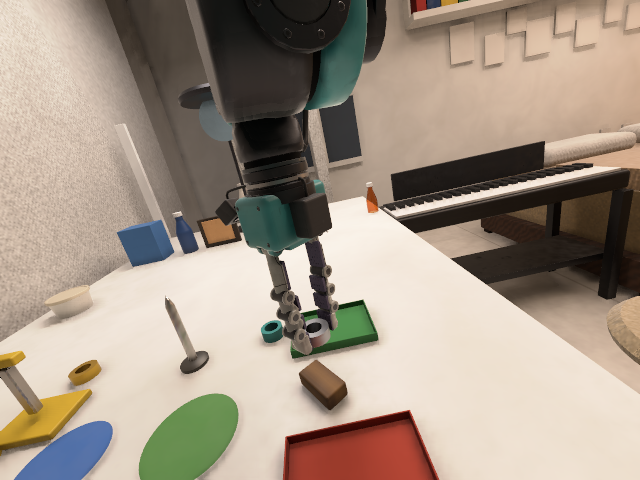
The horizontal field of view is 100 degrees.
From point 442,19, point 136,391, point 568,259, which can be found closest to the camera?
point 136,391

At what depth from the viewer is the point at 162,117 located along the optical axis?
238.9 centimetres

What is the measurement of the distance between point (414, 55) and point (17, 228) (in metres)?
2.938

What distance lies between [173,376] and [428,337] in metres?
0.428

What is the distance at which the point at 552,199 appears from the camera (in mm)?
1293

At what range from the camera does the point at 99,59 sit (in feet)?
4.876

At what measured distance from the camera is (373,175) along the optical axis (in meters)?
2.761

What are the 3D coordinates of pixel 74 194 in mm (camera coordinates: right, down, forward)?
(-1046, -194, 1144)

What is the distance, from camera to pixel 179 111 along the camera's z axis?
246.9cm

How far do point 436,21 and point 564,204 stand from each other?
185.7cm

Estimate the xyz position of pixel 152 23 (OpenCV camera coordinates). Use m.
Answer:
(-1.406, -1.817, 2.254)

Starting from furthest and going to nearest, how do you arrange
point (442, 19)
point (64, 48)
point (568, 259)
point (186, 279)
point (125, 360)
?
point (442, 19) → point (568, 259) → point (64, 48) → point (186, 279) → point (125, 360)

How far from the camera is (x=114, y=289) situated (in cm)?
93.3

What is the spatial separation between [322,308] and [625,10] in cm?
411.7

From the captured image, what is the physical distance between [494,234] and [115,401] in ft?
9.479

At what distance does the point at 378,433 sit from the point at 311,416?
0.086 meters

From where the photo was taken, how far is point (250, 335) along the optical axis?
521mm

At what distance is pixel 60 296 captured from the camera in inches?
31.39

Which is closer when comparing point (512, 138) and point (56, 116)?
point (56, 116)

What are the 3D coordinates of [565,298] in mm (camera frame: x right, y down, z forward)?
(1405, 335, 1537)

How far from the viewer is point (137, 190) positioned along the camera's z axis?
156.8 cm

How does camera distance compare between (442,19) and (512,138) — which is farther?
(512,138)

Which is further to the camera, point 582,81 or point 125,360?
point 582,81
